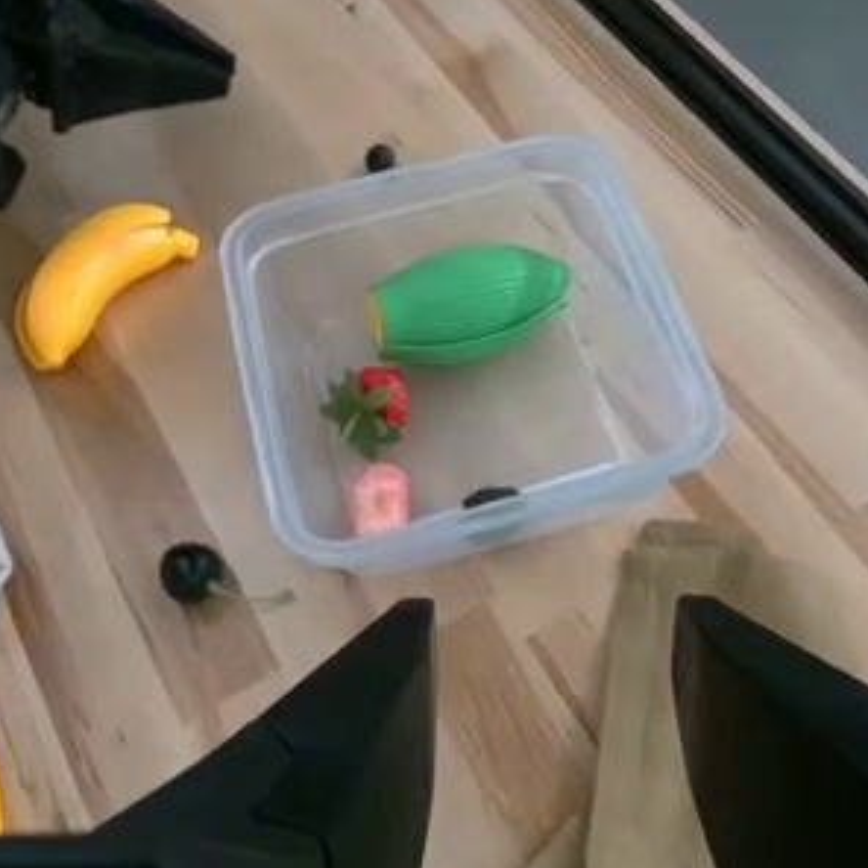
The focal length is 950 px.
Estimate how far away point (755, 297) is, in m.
0.45
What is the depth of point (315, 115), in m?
0.51
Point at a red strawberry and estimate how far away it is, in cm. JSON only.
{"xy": [382, 379], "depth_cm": 39.8}
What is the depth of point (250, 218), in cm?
39.7
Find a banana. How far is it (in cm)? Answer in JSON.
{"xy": [121, 247], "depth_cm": 44.7}
